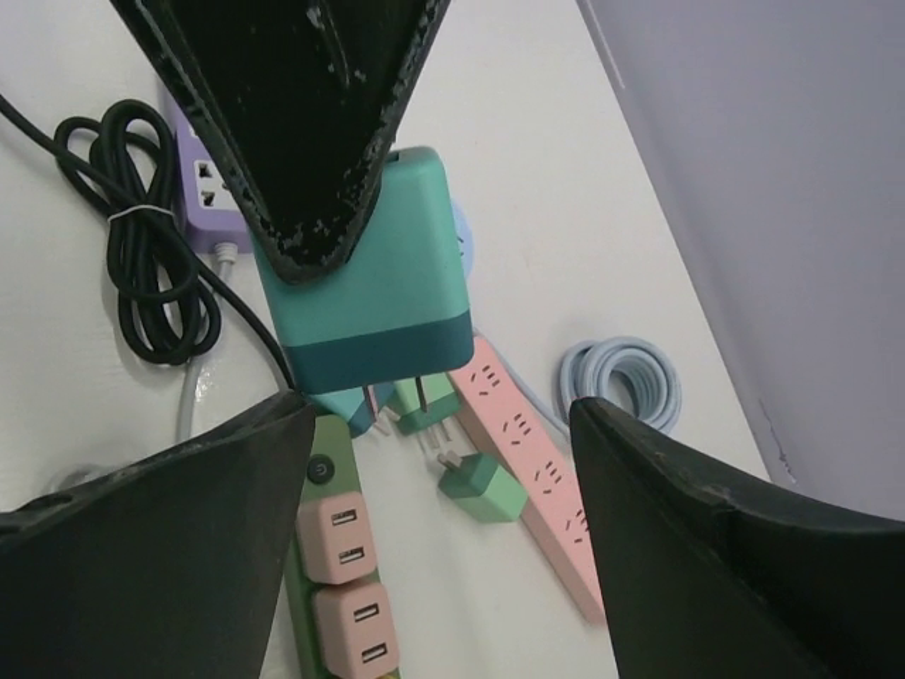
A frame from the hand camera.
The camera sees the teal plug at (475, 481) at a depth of thirty-five centimetres.
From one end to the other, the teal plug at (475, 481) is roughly six centimetres.
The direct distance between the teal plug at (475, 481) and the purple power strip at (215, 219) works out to twenty-three centimetres.
